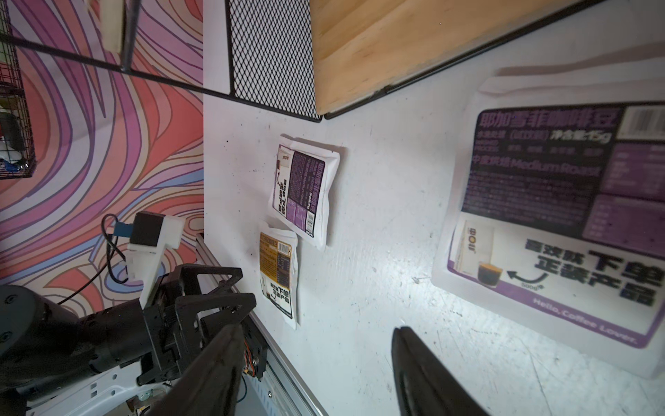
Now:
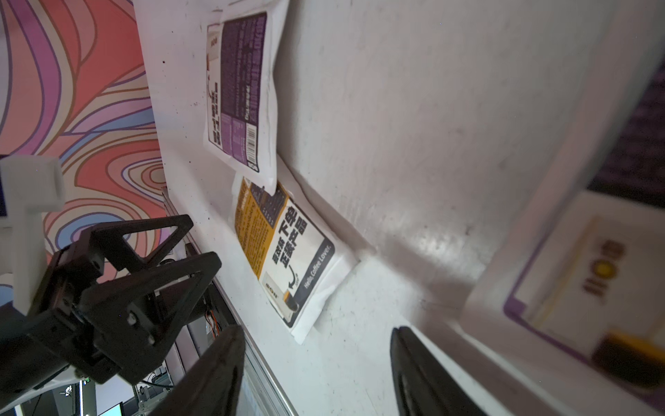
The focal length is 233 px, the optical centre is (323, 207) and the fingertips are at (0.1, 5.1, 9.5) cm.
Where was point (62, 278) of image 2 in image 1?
[162, 291]
